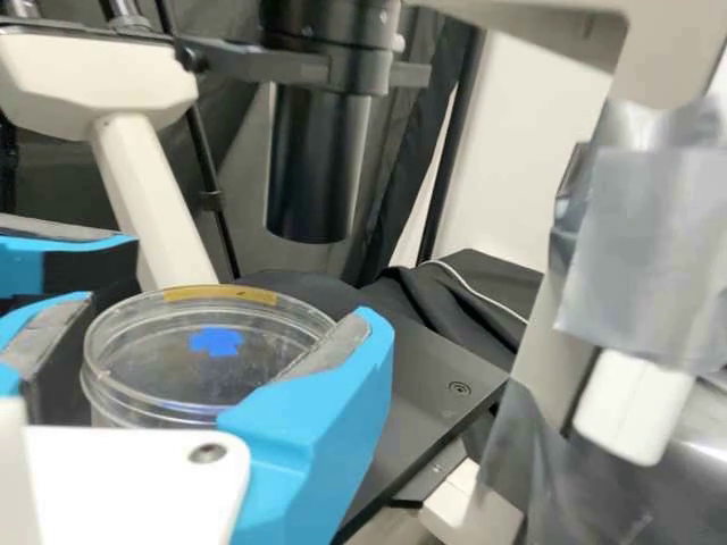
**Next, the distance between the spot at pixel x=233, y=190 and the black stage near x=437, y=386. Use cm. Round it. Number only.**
77

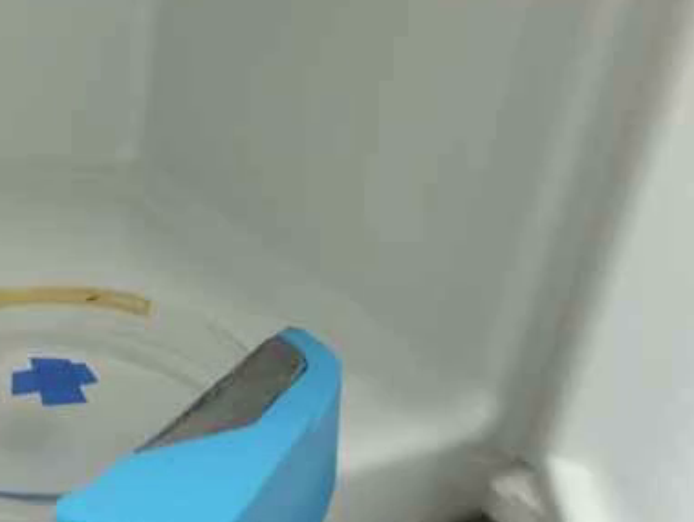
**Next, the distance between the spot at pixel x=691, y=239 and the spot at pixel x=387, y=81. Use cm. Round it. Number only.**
13

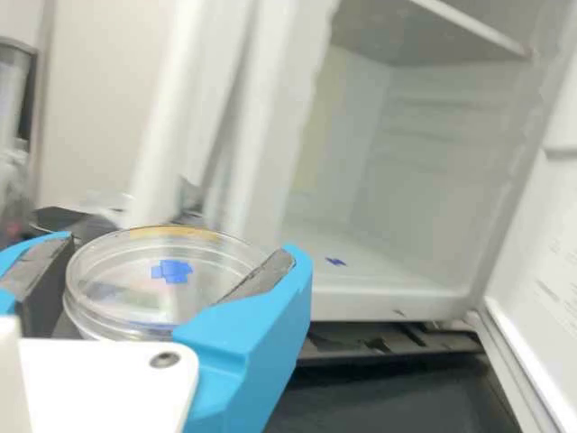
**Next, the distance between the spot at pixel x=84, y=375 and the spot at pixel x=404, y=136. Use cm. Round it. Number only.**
59

